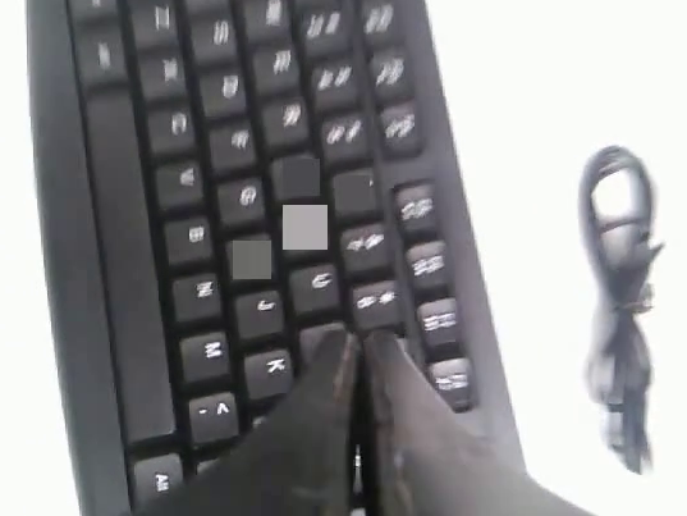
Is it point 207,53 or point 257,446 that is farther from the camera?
point 207,53

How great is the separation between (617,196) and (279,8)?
0.463ft

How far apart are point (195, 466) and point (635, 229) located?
0.17 metres

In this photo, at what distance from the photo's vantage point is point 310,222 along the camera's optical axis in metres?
0.21

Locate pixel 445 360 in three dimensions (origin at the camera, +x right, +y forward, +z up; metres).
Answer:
(0.033, 0.205, -0.033)

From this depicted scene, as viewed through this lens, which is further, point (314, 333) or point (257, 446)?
point (314, 333)

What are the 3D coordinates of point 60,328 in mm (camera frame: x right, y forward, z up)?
(-93, 212, -23)

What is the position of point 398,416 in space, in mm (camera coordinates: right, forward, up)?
(7, 84, -21)

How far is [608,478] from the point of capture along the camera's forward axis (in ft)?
0.73

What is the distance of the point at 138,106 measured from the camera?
8.52 inches

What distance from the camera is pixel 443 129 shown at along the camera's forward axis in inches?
8.47

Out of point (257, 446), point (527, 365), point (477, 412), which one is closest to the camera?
point (257, 446)

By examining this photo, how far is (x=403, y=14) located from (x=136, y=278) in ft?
0.42

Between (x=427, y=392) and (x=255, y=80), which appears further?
(x=255, y=80)

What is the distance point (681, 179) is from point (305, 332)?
5.98 inches

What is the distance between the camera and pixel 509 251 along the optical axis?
234mm

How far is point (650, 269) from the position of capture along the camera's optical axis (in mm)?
232

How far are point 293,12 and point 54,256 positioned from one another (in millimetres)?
117

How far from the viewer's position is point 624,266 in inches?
9.08

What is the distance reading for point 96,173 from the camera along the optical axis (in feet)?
0.70

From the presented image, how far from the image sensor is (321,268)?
0.21 m

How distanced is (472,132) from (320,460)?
0.614 ft

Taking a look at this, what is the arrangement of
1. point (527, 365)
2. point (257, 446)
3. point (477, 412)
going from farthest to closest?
point (527, 365), point (477, 412), point (257, 446)
